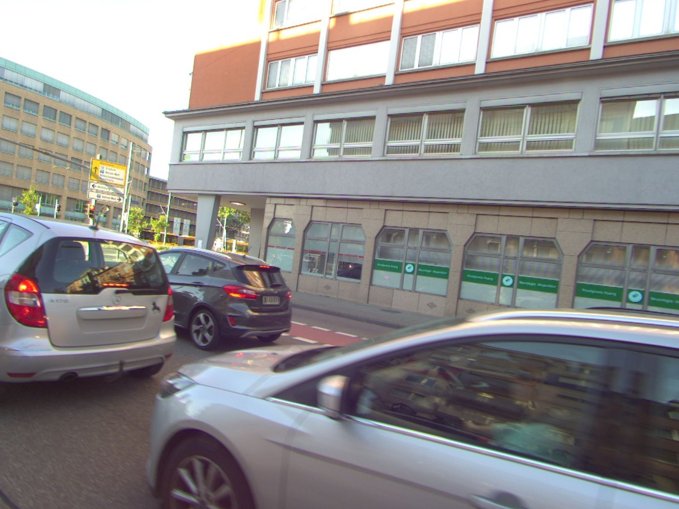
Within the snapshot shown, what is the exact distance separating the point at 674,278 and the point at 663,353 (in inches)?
560

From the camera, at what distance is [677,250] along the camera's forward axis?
40.1 feet

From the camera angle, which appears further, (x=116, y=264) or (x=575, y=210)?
(x=575, y=210)

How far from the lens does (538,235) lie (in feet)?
45.6

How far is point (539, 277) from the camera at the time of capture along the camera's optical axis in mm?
14256

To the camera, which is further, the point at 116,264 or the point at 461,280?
the point at 461,280

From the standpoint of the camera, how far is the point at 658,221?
1242 centimetres

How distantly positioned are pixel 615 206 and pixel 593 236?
998 mm

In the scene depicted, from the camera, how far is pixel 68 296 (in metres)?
3.39

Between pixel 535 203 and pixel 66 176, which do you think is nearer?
pixel 535 203

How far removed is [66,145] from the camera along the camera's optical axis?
2877 inches

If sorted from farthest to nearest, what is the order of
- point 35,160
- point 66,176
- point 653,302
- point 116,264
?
point 66,176
point 35,160
point 653,302
point 116,264

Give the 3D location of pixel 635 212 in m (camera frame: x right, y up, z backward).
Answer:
(8.56, 1.16, -12.66)

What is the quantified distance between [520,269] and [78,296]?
1391 centimetres

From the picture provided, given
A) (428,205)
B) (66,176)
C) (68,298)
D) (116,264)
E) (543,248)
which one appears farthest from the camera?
(66,176)

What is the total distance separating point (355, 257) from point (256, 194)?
5729 millimetres

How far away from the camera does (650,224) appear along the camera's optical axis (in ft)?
41.2

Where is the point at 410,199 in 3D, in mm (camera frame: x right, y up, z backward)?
(2596, 1939, -15671)

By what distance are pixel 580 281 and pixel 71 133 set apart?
278 ft

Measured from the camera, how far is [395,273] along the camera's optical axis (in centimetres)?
1617

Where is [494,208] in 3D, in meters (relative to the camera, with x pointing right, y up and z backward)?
(5.22, 1.48, -14.54)

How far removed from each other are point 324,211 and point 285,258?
2.77 metres

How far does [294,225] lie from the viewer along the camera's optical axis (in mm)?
18492
